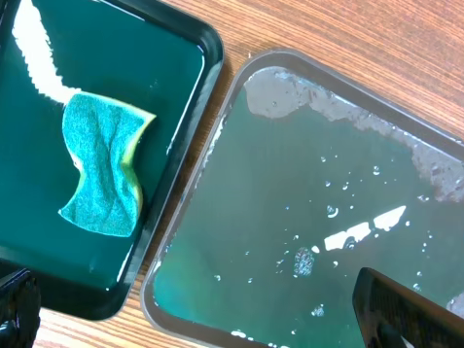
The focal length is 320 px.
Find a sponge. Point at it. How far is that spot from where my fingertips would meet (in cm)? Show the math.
Where the fingertips would meet: at (192, 285), depth ≈ 9.5 cm
Sponge: at (104, 123), depth ≈ 25.3 cm
Ahead = object depth - fingertip depth = 25.3 - 9.5 = 15.8 cm
Right of the fingertips ≈ -7.2 cm
Down from the fingertips ≈ -7.4 cm
Distance = √(ahead² + right² + down²) = √(15.8² + (-7.2)² + (-7.4)²) = 18.9 cm
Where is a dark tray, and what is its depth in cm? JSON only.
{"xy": [136, 52], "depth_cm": 27.6}
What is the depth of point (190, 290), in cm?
32.4
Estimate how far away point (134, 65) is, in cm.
27.8
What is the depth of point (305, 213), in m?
0.324
